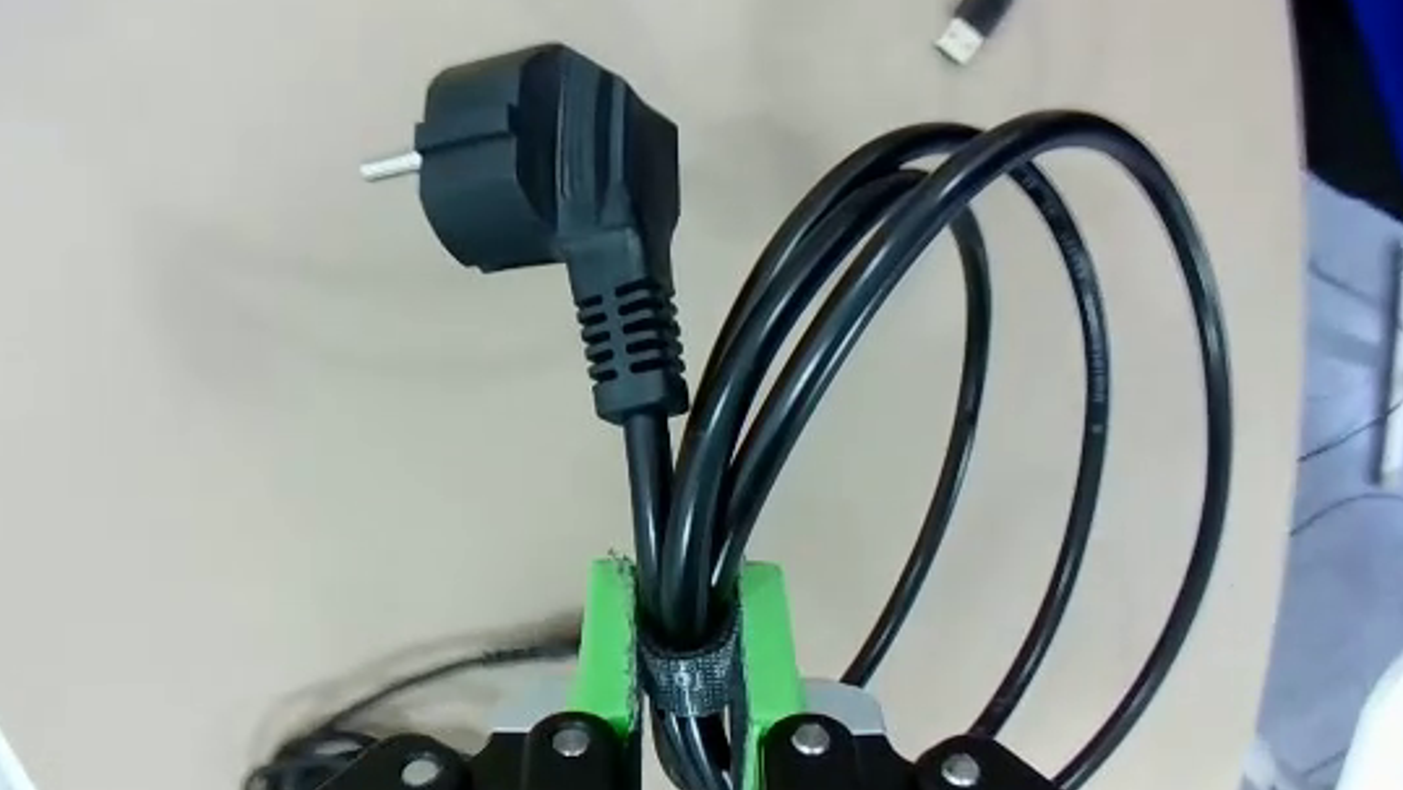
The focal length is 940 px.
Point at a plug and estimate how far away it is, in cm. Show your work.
Pixel: (541, 162)
Edges: (442, 74), (674, 308)
Apparent size = sqrt((674 - 442)**2 + (308 - 74)**2) = 330 px
Real size ~ 5.0 cm
Depth = focal length * real size / apparent size = 940 * 5.0 / 330 = 14.2 cm
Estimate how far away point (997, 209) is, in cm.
31.1
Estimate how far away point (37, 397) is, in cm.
28.2
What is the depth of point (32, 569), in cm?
30.0
